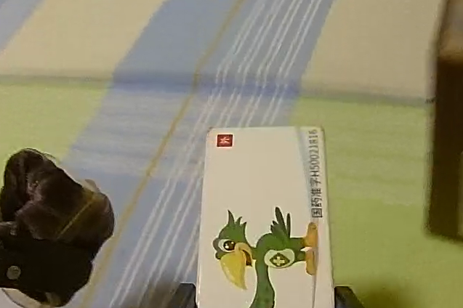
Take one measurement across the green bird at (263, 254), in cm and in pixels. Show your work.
Actual span ≈ 2.6 cm
Opposite edges: (223, 271), (316, 234)
Span in pixels = √((316 - 223)² + (271 - 234)²) = 100 px
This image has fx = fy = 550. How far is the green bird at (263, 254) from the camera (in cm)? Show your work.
Depth = focal length × actual span / span in pixels = 550 × 2.6 / 100 = 14.3 cm
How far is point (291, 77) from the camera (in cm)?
35.7
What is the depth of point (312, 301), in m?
0.131
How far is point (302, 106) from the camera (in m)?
0.340
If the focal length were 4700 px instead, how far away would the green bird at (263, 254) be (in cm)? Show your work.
Depth = focal length × actual span / span in pixels = 4700 × 2.6 / 100 = 122.2 cm
